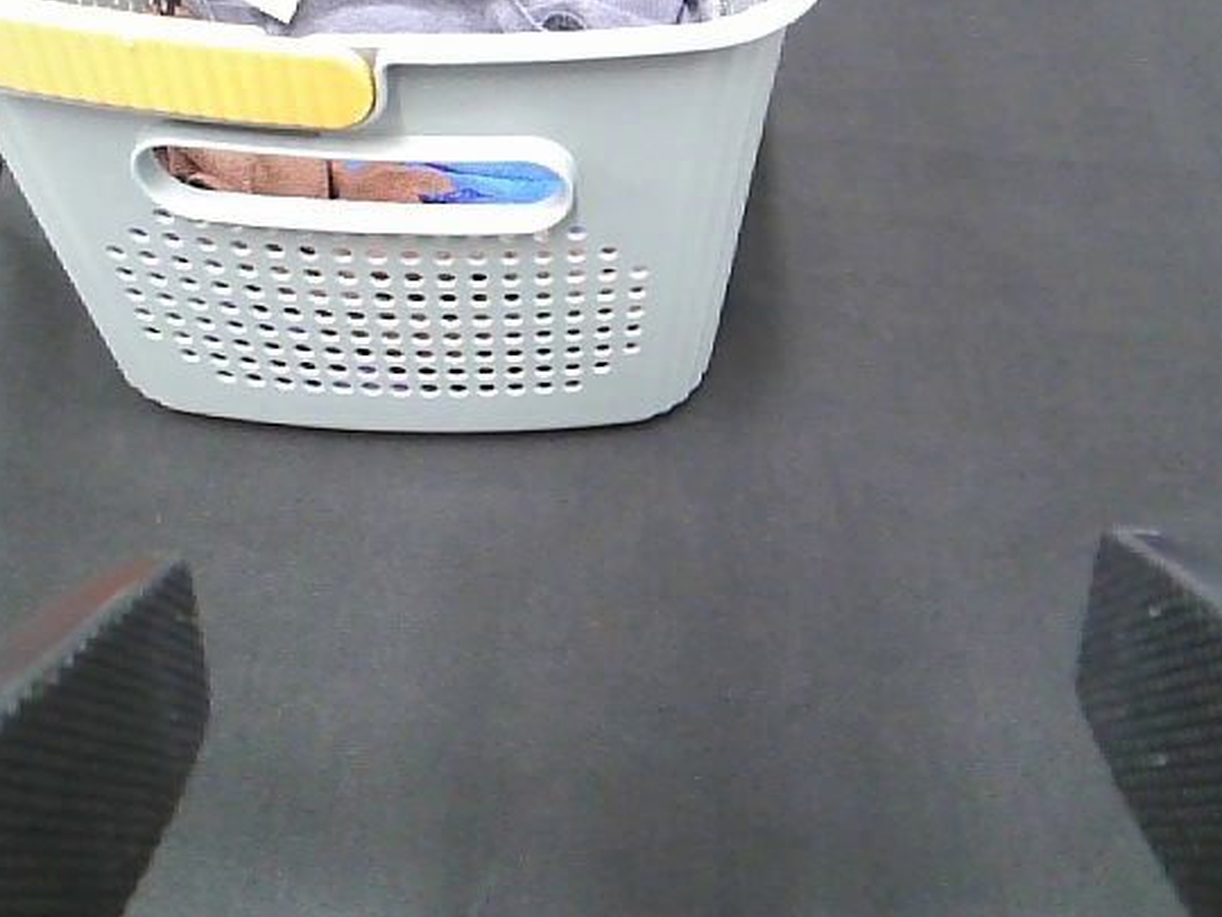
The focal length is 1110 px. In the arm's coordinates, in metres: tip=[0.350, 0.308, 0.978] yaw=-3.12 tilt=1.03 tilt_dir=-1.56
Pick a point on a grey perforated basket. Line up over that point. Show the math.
Grey perforated basket: pixel (417, 311)
Going straight down, the gripper lands: below the picture
Gap right in the picture ≈ -0.063 m
Gap up in the picture ≈ 0.175 m
Picture right, in the arm's axes = (cos(yaw), sin(yaw)) = (cos(-3.12), sin(-3.12)) = (-1.000, -0.022)
Picture up, in the arm's axes = (-sin(yaw), cos(yaw)) = (0.022, -1.000)
Move = gap right * picture right + gap up * picture up = -0.063 * (-1.000, -0.022) + 0.175 * (0.022, -1.000) = (0.067, -0.174) m
Target = tip + move = (0.350, 0.308) + (0.067, -0.174) = (0.417, 0.134) m
Length of the move = sqrt(0.067^2 + (-0.174)^2) = 0.186 m
Already lined up (within 0.02 m)? 0.186 >= 0.02, so no
